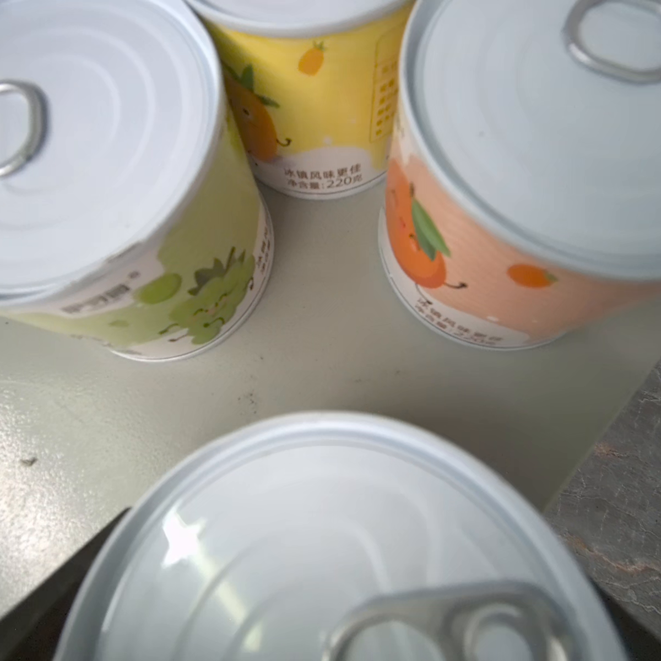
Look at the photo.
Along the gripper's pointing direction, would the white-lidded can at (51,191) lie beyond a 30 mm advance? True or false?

false

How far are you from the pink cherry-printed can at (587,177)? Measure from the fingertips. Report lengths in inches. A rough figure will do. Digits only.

4

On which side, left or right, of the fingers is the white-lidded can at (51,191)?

left

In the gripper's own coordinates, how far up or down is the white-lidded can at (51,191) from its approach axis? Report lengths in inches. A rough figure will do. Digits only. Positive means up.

3

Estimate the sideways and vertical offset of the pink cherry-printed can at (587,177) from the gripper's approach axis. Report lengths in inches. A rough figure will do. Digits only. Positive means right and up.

(2, 3)

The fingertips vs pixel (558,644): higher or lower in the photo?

higher

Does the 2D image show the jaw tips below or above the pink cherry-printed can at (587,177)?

below

